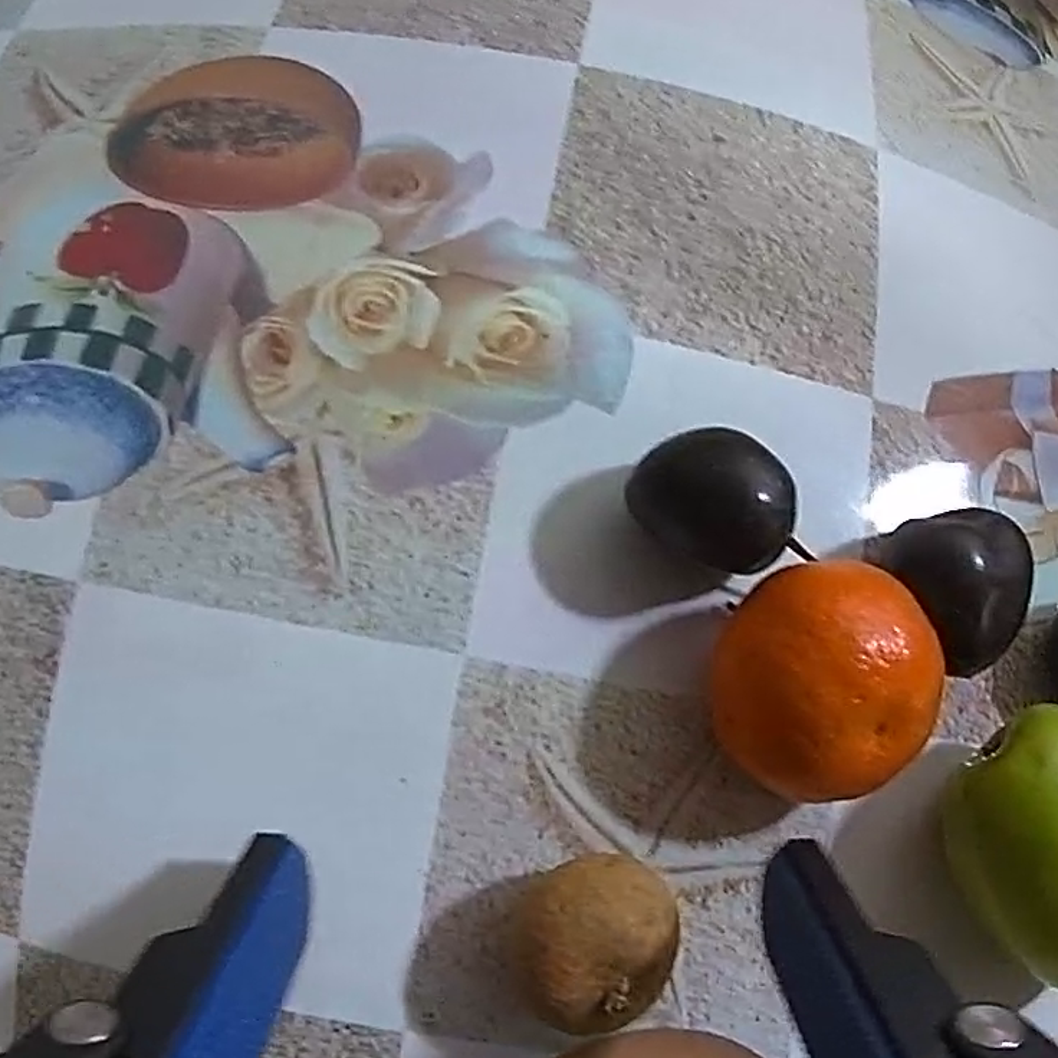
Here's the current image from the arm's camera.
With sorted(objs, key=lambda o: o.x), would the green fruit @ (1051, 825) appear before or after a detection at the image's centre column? After.
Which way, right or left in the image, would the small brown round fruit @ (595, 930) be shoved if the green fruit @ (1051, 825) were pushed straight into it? Left.
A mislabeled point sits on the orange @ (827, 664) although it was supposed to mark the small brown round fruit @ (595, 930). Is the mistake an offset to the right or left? Right.
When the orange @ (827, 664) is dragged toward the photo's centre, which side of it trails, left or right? Right.
